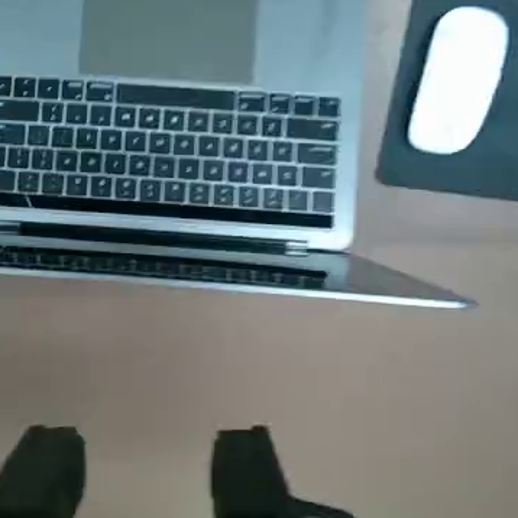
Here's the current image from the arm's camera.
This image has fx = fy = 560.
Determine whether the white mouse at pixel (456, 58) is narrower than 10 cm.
Yes.
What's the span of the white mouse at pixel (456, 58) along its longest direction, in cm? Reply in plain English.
The object referred to as the white mouse at pixel (456, 58) is roughly 11.9 cm long.
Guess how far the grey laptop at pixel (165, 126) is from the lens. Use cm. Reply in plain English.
The range from the camera to the grey laptop at pixel (165, 126) is 44.4 cm.
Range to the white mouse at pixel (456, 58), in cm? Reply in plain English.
Measured from the camera, the white mouse at pixel (456, 58) is 45.2 cm away.
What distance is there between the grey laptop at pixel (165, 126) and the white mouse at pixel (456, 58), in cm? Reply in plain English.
Between the grey laptop at pixel (165, 126) and the white mouse at pixel (456, 58), the distance is 24.4 cm.
